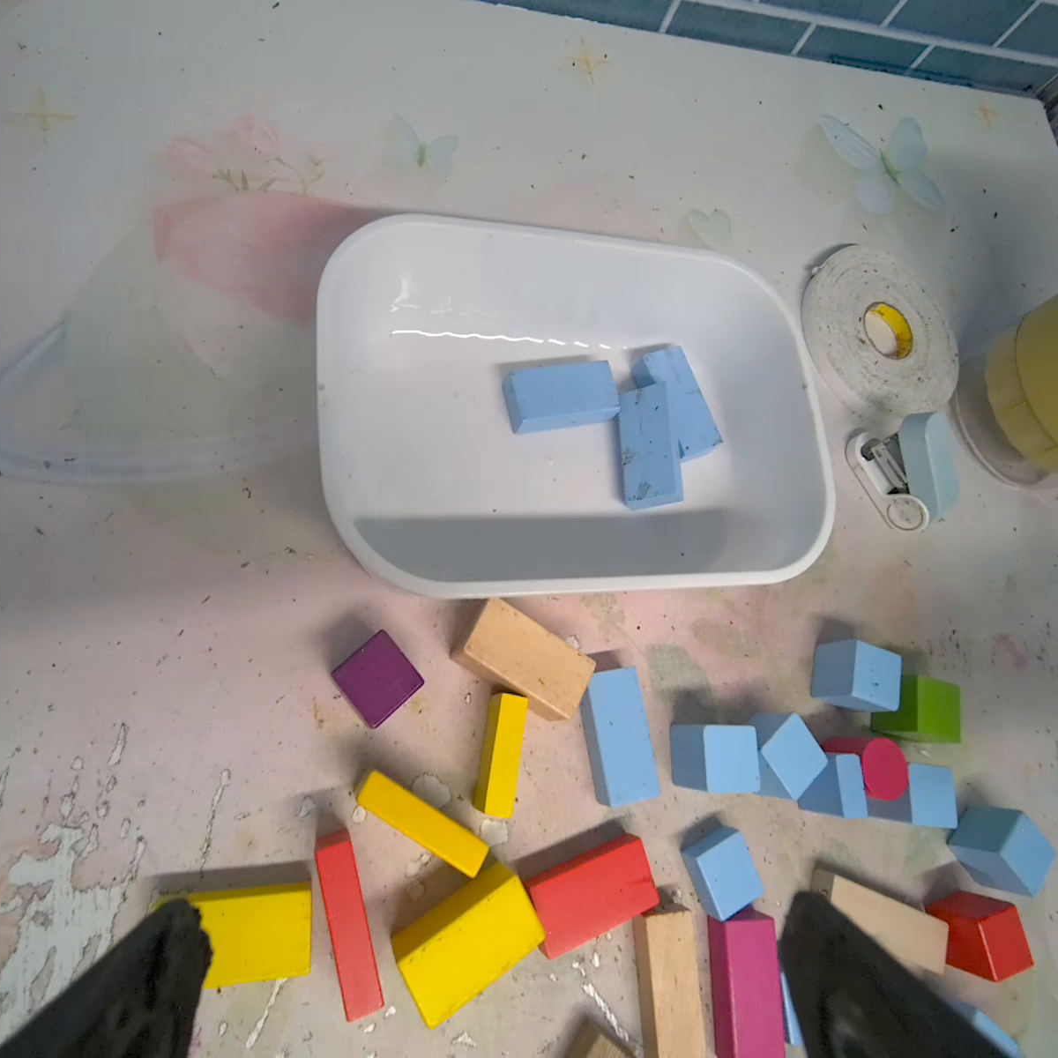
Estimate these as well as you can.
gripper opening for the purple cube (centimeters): 3.0
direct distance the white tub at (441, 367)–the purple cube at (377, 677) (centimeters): 16.4
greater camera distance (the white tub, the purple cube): white tub
